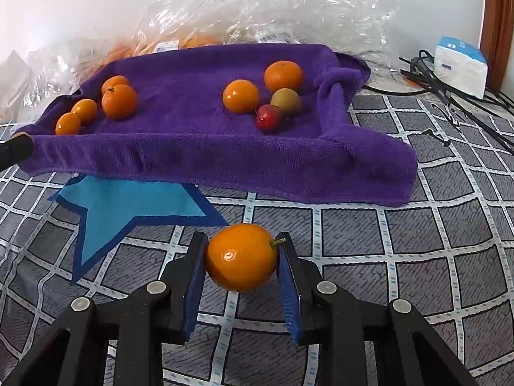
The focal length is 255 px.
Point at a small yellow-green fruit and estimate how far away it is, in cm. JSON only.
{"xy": [285, 99], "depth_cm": 21.0}
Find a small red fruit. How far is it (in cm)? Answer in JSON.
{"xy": [268, 117], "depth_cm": 19.9}
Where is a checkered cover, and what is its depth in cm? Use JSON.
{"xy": [381, 245], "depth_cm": 12.8}
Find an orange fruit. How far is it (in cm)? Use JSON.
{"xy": [241, 257], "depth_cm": 10.0}
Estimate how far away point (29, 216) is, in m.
0.177
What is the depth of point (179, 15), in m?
0.377
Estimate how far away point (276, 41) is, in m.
0.315
